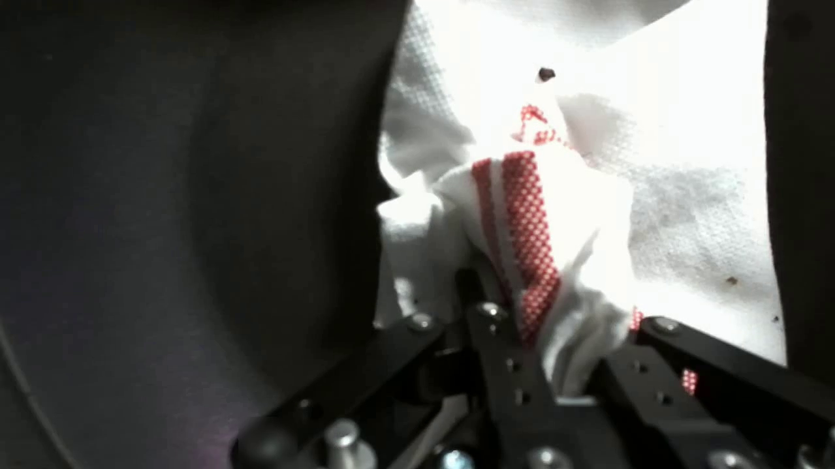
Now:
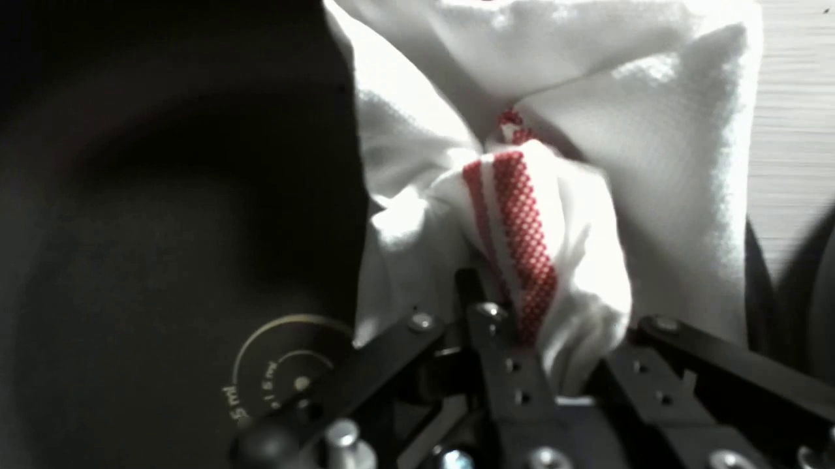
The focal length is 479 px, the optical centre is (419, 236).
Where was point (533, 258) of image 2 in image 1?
moved
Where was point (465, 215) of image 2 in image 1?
moved
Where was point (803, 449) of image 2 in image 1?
on the gripper
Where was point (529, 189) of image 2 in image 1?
moved
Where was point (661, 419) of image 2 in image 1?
on the gripper
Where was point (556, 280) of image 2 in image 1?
moved
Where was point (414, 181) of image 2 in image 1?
moved
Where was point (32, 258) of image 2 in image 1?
[196, 109]
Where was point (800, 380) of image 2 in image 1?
on the gripper
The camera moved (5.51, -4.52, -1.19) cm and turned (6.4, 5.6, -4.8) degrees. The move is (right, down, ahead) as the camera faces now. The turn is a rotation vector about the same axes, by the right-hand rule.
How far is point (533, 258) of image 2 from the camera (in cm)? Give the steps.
Same point in image 1: it moved, so can't triangulate
Depth ≈ 12.4 cm
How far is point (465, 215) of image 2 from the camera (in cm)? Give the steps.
Same point in image 1: it moved, so can't triangulate
Depth ≈ 13.9 cm
